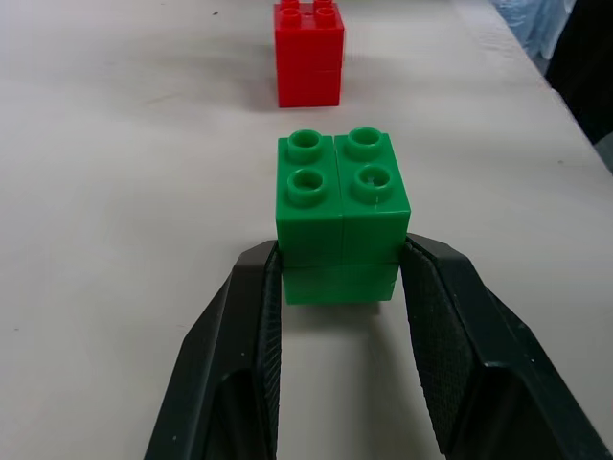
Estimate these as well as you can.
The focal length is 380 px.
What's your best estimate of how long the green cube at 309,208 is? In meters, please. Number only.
0.04
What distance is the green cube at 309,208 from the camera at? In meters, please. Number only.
0.09
